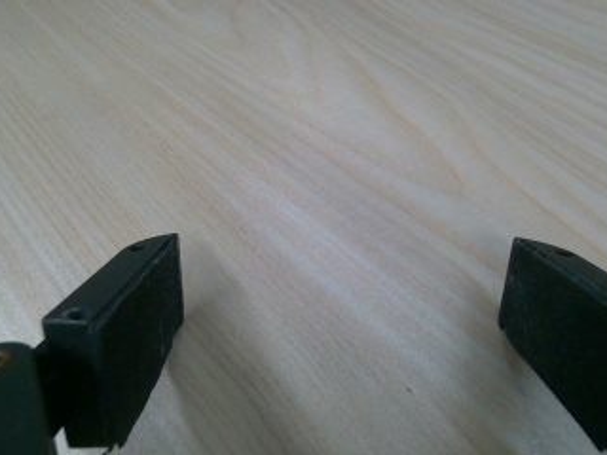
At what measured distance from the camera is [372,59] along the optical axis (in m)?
0.150

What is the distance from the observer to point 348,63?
14.9cm

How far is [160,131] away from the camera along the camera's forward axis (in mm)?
134

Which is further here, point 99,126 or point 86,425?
point 99,126

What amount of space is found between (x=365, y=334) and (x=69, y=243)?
3.32 inches

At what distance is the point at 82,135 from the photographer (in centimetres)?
13.3

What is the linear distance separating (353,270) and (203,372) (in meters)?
0.045

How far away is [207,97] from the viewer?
0.462ft

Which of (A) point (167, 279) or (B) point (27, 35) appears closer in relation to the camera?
(A) point (167, 279)

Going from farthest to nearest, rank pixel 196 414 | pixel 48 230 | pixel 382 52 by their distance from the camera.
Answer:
pixel 382 52 → pixel 48 230 → pixel 196 414

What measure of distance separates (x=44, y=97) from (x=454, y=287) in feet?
0.483

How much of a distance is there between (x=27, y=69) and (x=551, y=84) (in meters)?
0.188

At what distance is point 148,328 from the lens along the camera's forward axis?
0.074 meters

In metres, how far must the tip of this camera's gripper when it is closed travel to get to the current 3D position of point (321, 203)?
0.016

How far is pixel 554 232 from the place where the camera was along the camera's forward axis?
0.116m

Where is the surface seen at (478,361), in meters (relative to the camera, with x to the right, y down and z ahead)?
(0.042, 0.032, 0.099)

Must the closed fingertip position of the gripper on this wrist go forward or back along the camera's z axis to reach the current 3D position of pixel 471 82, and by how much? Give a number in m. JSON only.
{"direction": "forward", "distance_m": 0.031}

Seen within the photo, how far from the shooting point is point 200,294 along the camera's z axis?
4.22 inches

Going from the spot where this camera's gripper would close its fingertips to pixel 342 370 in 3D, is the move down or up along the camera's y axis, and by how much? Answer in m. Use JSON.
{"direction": "down", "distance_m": 0.028}

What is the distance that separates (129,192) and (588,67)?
0.163 meters

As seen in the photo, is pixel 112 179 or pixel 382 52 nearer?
pixel 112 179

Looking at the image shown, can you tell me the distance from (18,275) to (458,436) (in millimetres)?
117

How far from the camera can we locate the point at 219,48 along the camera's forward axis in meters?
0.153

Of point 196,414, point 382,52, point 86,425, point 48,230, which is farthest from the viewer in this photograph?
point 382,52

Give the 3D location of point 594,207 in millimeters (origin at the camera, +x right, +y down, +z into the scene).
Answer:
(85, -6, 119)

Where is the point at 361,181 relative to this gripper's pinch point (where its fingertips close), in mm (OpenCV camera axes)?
(9, -20, 12)

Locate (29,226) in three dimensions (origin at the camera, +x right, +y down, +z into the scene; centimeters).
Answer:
(-7.9, 0.0, 11.7)
